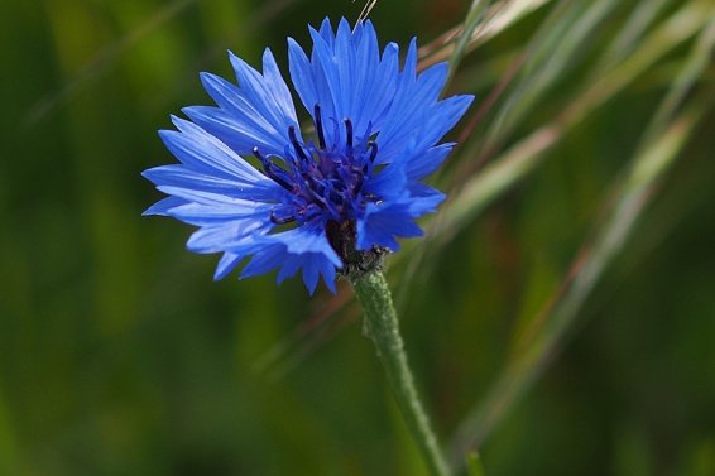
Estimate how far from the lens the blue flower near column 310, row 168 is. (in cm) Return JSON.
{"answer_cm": 20.7}
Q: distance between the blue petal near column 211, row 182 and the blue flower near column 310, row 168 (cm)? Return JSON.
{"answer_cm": 1.3}
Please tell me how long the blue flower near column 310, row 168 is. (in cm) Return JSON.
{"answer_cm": 3.9}
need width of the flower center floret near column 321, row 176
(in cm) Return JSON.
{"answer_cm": 1.4}
